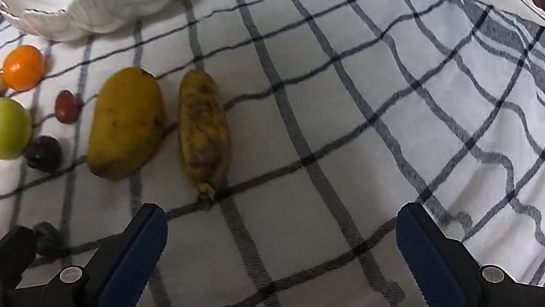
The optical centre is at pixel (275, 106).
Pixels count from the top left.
**Question:** Find the banana in the camera frame (x right, y down, z forward) and report its coordinates in centimetres.
**Answer:** [-4.3, 0.8, 17.8]

**Question:** Where is the mango located with respect to the camera? Answer as x, y, z in centimetres, with axes x right, y down, z forward.
**Answer:** [-9.0, 0.4, 17.6]

